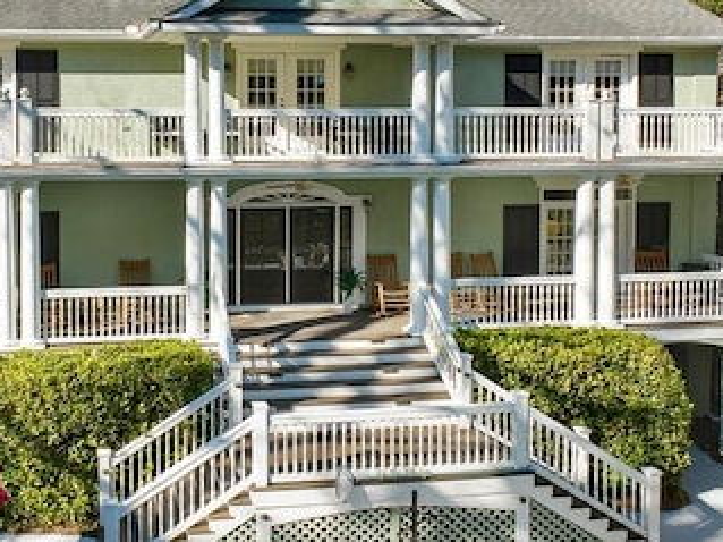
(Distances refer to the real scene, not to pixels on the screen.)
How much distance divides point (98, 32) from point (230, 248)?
15.2 feet

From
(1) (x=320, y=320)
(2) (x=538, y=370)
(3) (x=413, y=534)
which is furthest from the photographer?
(1) (x=320, y=320)

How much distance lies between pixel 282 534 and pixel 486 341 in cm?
455

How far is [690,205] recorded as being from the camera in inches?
799

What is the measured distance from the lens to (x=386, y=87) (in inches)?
730

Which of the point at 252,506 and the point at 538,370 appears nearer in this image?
the point at 252,506

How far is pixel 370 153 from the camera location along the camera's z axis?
54.0 ft

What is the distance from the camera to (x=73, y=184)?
55.9ft

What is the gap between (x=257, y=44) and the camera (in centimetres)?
1735

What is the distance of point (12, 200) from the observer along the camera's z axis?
1502cm

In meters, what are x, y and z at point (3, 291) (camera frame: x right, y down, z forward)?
(-5.67, 0.34, 14.95)

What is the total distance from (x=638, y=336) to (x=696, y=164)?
402 centimetres

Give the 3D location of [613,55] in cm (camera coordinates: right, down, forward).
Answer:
(486, -422, 1937)

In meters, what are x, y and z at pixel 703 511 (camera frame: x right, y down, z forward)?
(4.84, 3.40, 14.95)

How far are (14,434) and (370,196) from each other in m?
8.36

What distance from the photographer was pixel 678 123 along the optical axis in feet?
58.7

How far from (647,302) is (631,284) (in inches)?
17.6

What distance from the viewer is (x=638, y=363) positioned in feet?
48.5

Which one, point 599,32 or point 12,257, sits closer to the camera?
point 12,257

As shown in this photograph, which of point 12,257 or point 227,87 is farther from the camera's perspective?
point 227,87

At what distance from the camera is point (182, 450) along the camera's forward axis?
12.9 metres

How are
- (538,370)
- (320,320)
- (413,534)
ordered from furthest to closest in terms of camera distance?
(320,320), (538,370), (413,534)

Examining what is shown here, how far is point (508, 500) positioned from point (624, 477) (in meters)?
1.61
